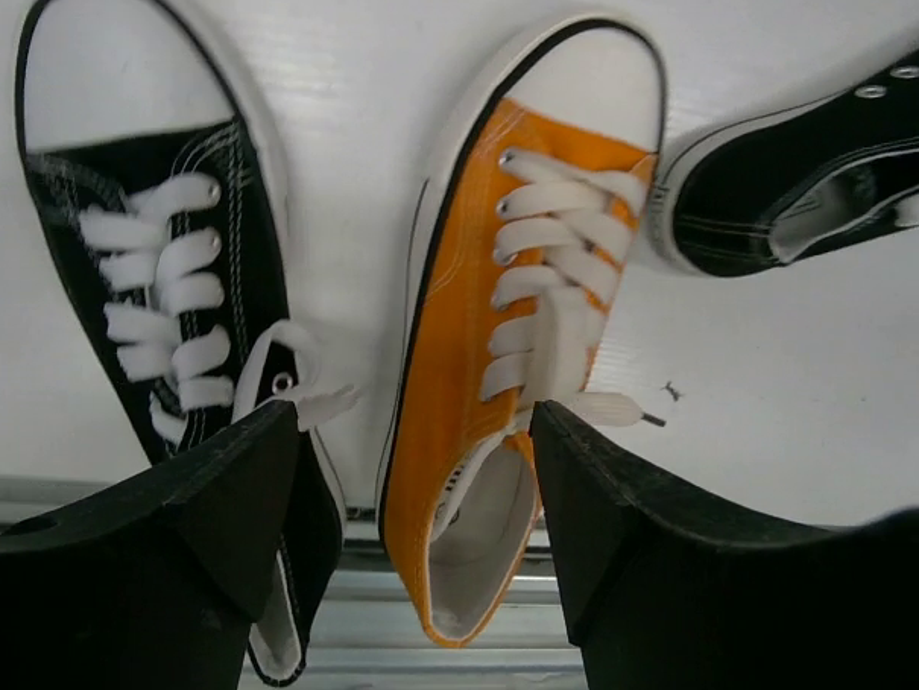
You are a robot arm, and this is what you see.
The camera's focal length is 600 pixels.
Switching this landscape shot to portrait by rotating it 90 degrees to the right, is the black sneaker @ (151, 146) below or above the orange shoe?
above

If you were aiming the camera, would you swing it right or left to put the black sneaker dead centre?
left

